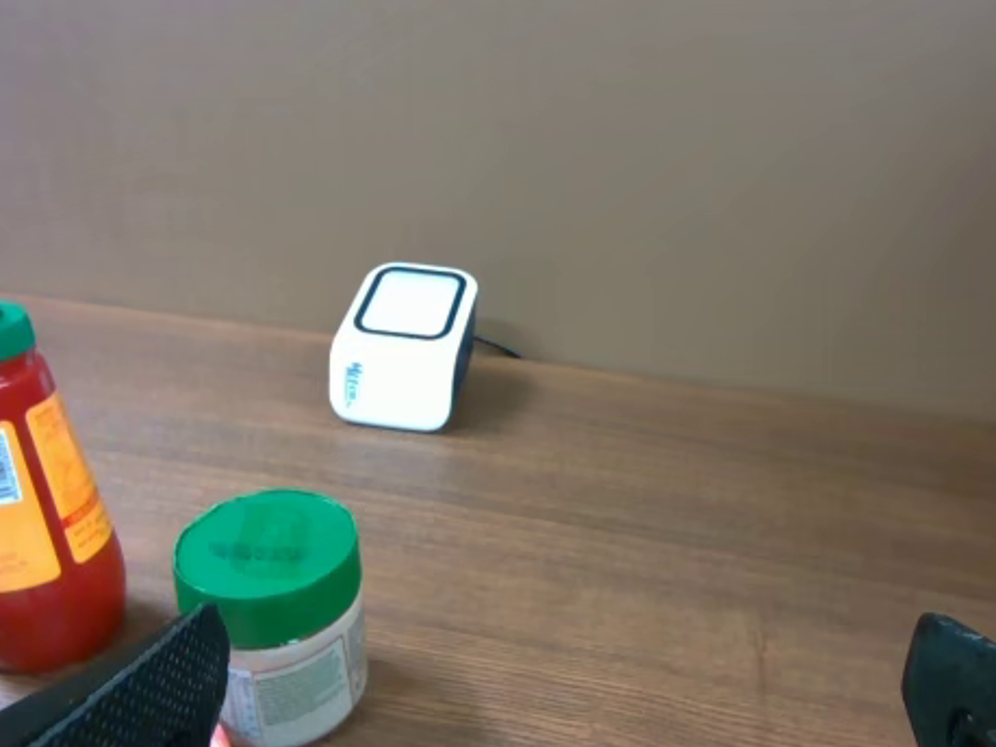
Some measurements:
Q1. How far does the TCP still need to travel forward to reach the level of the bottle at (31, 561)?
[A] 8.3 centimeters [B] 14.7 centimeters
A1. B

Q2. Is the bottle at (31, 561) leftward or rightward of the gripper?
[A] left [B] right
A2. A

Q3. Checking alignment with the jar at (265, 556): does the arm go left or right?
[A] left [B] right
A3. A

Q4. how far ahead of the gripper tips is the jar at (265, 556) along its axis
[A] 13.3 centimeters [B] 19.6 centimeters
A4. A

